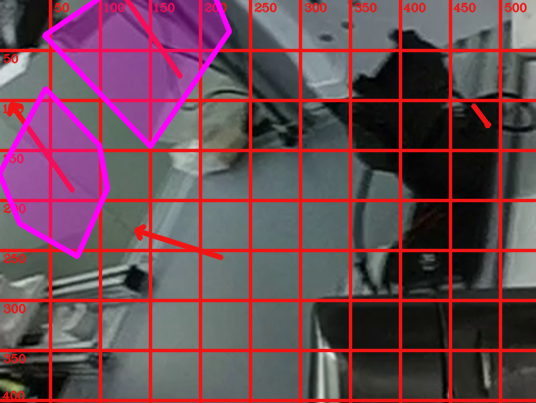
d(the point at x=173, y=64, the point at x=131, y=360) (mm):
395
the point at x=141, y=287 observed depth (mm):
881
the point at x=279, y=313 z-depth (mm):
640
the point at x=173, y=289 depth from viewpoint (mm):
818
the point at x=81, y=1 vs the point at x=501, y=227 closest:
point at x=501, y=227
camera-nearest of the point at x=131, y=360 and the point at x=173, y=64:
point at x=131, y=360
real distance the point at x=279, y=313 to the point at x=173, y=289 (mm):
219
